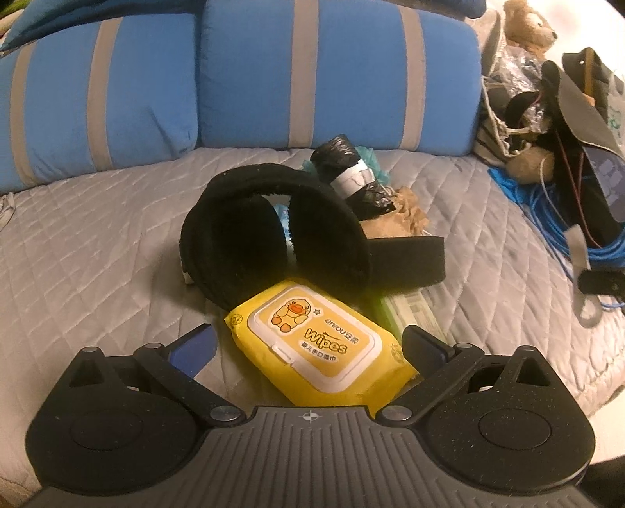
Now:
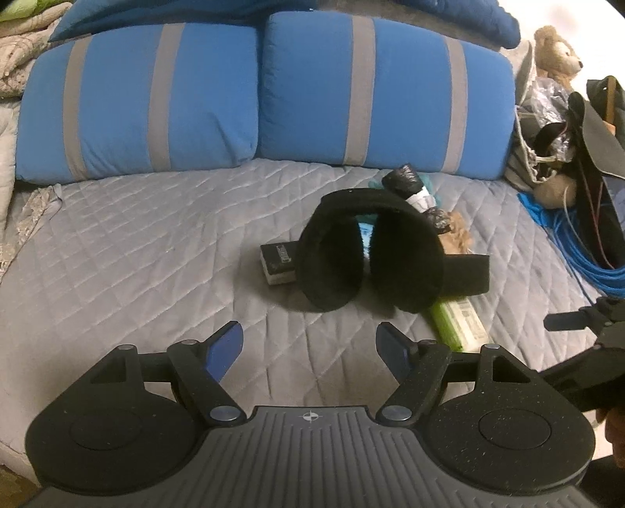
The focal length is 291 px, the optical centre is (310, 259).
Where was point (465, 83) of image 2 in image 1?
[421, 53]
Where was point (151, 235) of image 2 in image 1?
[84, 238]
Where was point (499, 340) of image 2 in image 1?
[462, 336]
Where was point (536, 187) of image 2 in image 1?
[509, 161]
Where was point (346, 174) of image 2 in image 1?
[291, 157]
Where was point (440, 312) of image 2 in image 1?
[380, 308]
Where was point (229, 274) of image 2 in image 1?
[148, 275]
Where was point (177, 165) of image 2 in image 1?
[118, 163]
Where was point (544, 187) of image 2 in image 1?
[518, 161]
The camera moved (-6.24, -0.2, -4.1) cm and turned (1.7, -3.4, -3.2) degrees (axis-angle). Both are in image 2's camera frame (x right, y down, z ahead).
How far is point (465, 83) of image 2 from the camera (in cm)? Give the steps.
Same point in image 1: (421, 53)
Lens distortion: too large to triangulate
Depth ~ 45.1 cm
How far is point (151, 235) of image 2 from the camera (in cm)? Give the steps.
Same point in image 1: (84, 238)
Lens distortion: too large to triangulate
Depth ~ 36.7 cm
